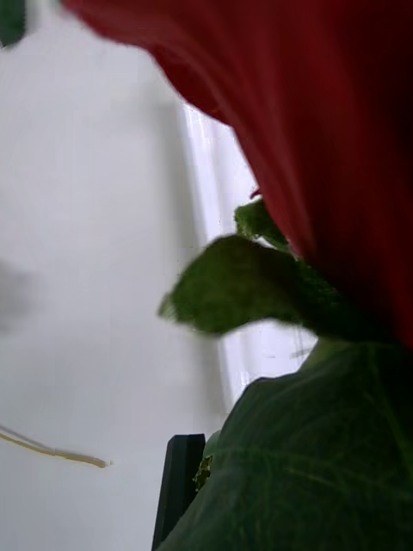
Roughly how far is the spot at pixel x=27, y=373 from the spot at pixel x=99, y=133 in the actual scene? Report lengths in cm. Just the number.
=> 21.7
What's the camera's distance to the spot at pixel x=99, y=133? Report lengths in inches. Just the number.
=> 11.0
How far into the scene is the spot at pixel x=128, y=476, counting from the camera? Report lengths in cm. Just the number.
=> 31.5
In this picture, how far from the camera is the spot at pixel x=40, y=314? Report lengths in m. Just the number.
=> 0.293
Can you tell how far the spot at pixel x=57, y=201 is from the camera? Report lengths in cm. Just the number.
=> 28.4
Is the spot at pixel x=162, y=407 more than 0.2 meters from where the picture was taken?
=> Yes.
